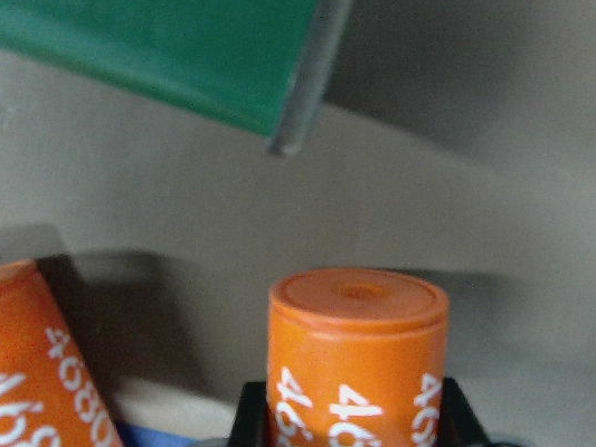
(1) Is the spot at pixel x=149, y=400 farther from the camera than the orange cylinder at x=358, y=362? (Y/N)
Solution: Y.
(2) Going by depth from the camera, is the spot at pixel x=166, y=275 the nearer one relative to the spot at pixel x=337, y=306? (Y/N)
Solution: N.
(3) What's the z-distance of the spot at pixel x=54, y=222 from the camera? Answer in a sentence.
Solution: The distance from the camera to the spot at pixel x=54, y=222 is 148 millimeters.
(4) So how far away from us is the spot at pixel x=125, y=121 in this picture? Answer in a sentence.
Solution: The spot at pixel x=125, y=121 lies at roughly 144 millimeters from the camera.
(5) Find the distance between the spot at pixel x=310, y=81 and the camera. Answer in a sentence.
Solution: Along the camera's viewing axis, the spot at pixel x=310, y=81 is 79 millimeters out.
(6) Distance of the orange cylinder at x=358, y=362 relative to the spot at pixel x=46, y=236? Answer in a sentence.
Solution: Going straight from the spot at pixel x=46, y=236 to the orange cylinder at x=358, y=362 covers 94 millimeters.
(7) How far away does the spot at pixel x=46, y=236 sit from the point where this was shot? Answer in a sentence.
Solution: Measured from the camera, the spot at pixel x=46, y=236 is 148 millimeters away.
(8) Estimate the real-world distance between the spot at pixel x=149, y=400 and the spot at pixel x=125, y=121. Answer in a sentence.
Solution: The straight-line distance between the spot at pixel x=149, y=400 and the spot at pixel x=125, y=121 is 84 millimeters.
